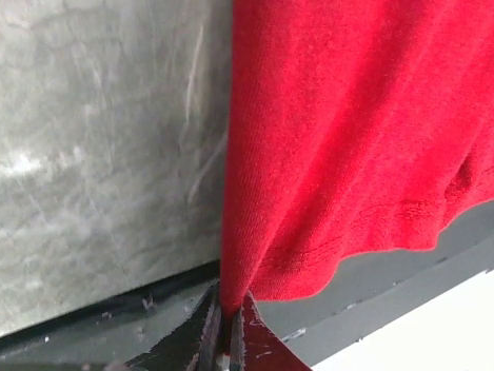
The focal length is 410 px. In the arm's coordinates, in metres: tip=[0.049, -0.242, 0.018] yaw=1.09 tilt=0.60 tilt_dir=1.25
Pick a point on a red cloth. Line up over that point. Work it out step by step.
Red cloth: pixel (391, 112)
Spot straight below the gripper: (216, 276)
Error right in the image ≈ 0.060 m
Error up in the image ≈ 0.055 m
Image right, in the arm's axes = (cos(yaw), sin(yaw)) = (cos(1.09), sin(1.09)) = (0.462, 0.887)
Image up, in the arm's axes = (-sin(yaw), cos(yaw)) = (-0.887, 0.462)
Move = error right × image right + error up × image up = 0.060 × (0.462, 0.887) + 0.055 × (-0.887, 0.462) = (-0.021, 0.079) m
New position = tip + move = (0.049, -0.242) + (-0.021, 0.079) = (0.028, -0.163) m
Length of the move = √((-0.021)² + 0.079²) = 0.082 m
Lined up to begin with (within 0.02 m)? 0.082 ≥ 0.02, so no
